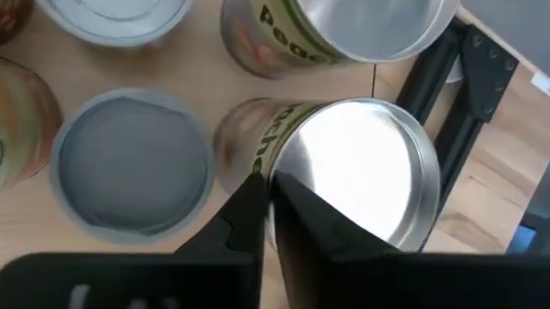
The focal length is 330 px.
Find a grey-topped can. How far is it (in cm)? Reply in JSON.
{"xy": [129, 167], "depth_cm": 14.2}
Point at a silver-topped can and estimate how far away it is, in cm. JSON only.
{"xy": [355, 186], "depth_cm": 12.3}
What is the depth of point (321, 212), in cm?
7.5
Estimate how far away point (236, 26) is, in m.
0.175
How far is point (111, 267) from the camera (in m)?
0.034
